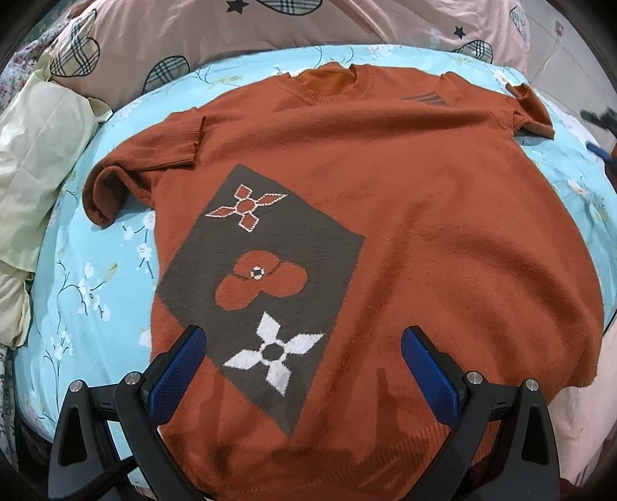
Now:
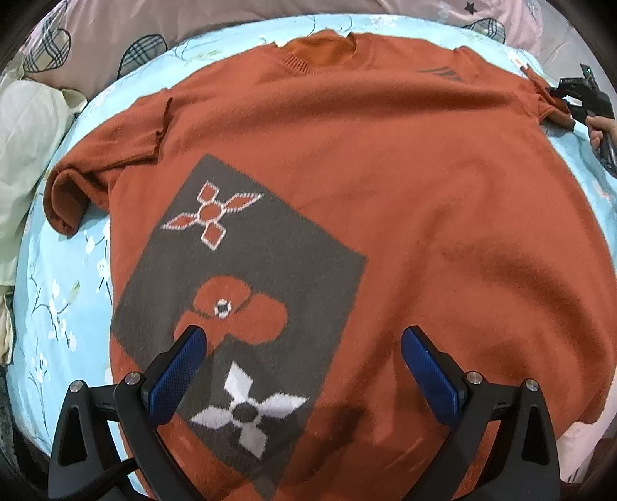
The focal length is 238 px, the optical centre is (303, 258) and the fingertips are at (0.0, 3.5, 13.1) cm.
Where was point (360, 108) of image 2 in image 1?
[360, 130]
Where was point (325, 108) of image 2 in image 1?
[332, 131]
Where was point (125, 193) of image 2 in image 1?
[169, 189]
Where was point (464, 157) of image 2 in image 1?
[441, 165]
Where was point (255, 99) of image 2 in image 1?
[277, 123]
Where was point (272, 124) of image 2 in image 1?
[291, 143]
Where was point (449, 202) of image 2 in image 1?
[426, 198]
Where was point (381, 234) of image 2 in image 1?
[375, 221]
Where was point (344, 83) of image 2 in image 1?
[347, 111]
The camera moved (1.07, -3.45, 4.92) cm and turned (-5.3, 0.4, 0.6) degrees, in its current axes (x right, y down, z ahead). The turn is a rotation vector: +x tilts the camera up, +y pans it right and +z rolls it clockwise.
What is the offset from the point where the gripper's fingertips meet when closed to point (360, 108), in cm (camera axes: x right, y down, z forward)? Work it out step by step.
In image 1: (360, 130)
Lens distortion: too large to triangulate
Estimated depth: about 17.9 cm
Right of the camera: about 5.1 cm
Down from the camera: about -13.6 cm
Offset = (right, down, depth) - fingertips = (5.1, -13.6, 17.9) - (0.0, 3.5, 13.1) = (5.1, -17.1, 4.8) cm
If I closed now, would that point be between the fingertips? no
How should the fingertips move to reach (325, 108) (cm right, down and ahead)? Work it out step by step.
In image 1: (332, 131)
Lens distortion: too large to triangulate
Estimated depth: about 18.0 cm
Right of the camera: about 2.0 cm
Down from the camera: about -13.3 cm
Offset = (right, down, depth) - fingertips = (2.0, -13.3, 18.0) - (0.0, 3.5, 13.1) = (2.0, -16.8, 4.9) cm
If I closed now, would that point be between the fingertips? no
